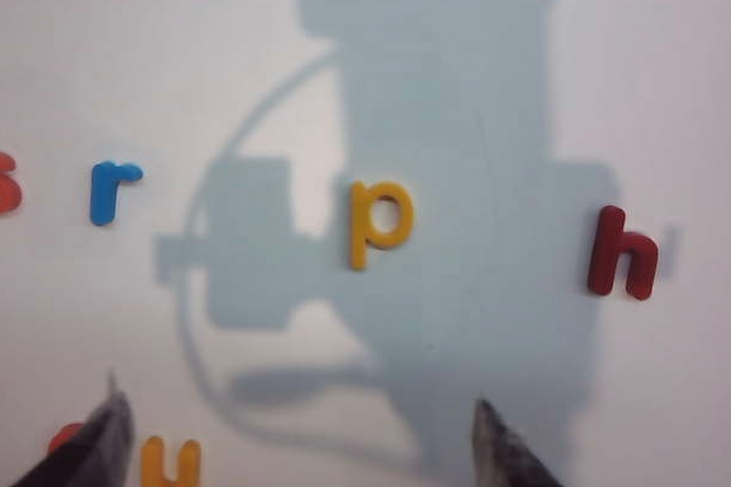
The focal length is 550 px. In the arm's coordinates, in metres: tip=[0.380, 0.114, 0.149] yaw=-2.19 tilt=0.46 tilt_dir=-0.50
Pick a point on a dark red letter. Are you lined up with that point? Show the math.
Dark red letter: pixel (614, 242)
Spot straight below the gripper: (349, 266)
Error right in the picture ≈ 0.094 m
Error up in the picture ≈ 0.013 m
Picture right, in the arm's axes = (cos(yaw), sin(yaw)) = (cos(-2.19), sin(-2.19)) = (-0.580, -0.814)
Picture up, in the arm's axes = (-sin(yaw), cos(yaw)) = (0.814, -0.580)
Move = error right × picture right + error up × picture up = 0.094 × (-0.580, -0.814) + 0.013 × (0.814, -0.580) = (-0.044, -0.084) m
Goal = tip + move = (0.380, 0.114) + (-0.044, -0.084) = (0.336, 0.030) m
Distance to move = √((-0.044)² + (-0.084)²) = 0.095 m
Lined up (within 0.02 m)? 0.095 ≥ 0.02, so no
